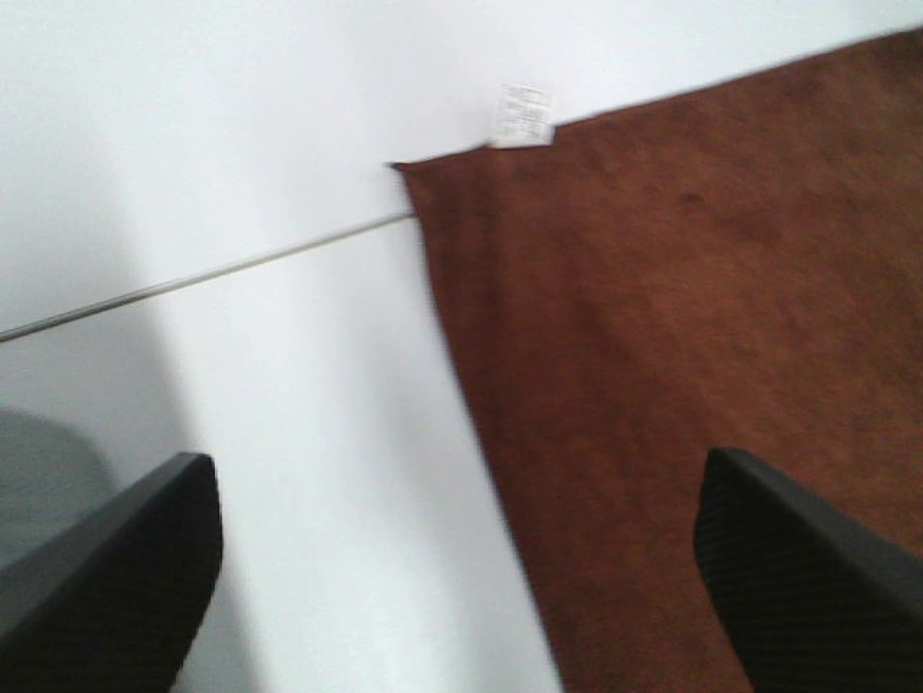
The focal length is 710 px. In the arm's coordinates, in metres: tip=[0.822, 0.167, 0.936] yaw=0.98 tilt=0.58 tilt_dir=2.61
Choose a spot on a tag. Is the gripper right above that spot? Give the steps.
Tag: at (524, 116)
Going straight down, the gripper lands at: (465, 482)
Error right in the image ≈ 0.028 m
Error up in the image ≈ 0.181 m
Image right, in the arm's axes = (cos(yaw), sin(yaw)) = (cos(0.98), sin(0.98)) = (0.557, 0.830)
Image up, in the arm's axes = (-sin(yaw), cos(yaw)) = (-0.830, 0.557)
Move = error right * image right + error up * image up = 0.028 * (0.557, 0.830) + 0.181 * (-0.830, 0.557) = (-0.135, 0.124) m
Target = tip + move = (0.822, 0.167) + (-0.135, 0.124) = (0.687, 0.291) m
Distance to move = sqrt((-0.135)^2 + 0.124^2) = 0.183 m
Lined up (within 0.02 m)? 0.183 >= 0.02, so no
